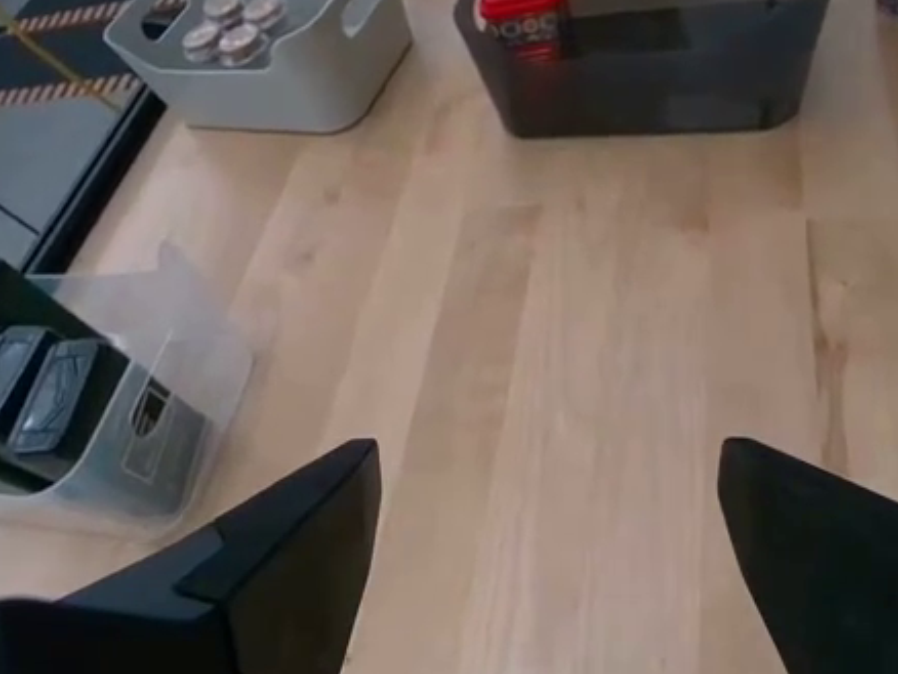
[request] sideways offset the dark bin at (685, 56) vs gripper
[1] right by 10 centimeters [2] left by 10 centimeters
[reply] 1
[request] From the tips of the fingers, how far forward along the approach axis is the dark bin?
[1] 15 centimeters [2] 29 centimeters [3] 8 centimeters
[reply] 2
